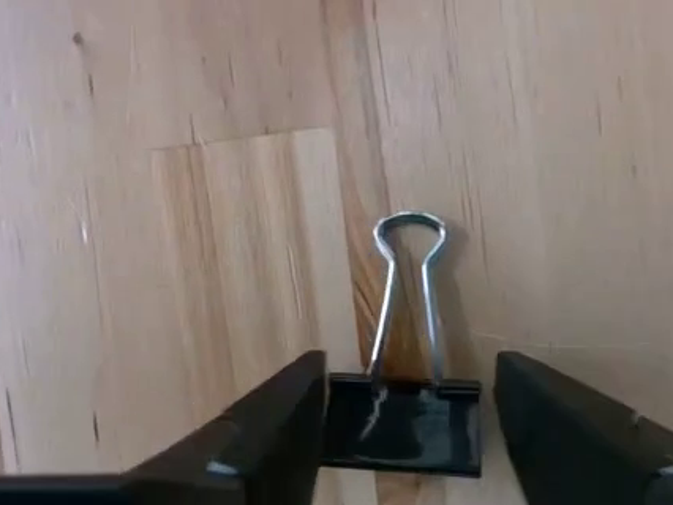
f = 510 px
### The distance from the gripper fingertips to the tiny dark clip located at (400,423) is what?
It measures 0.4 inches.

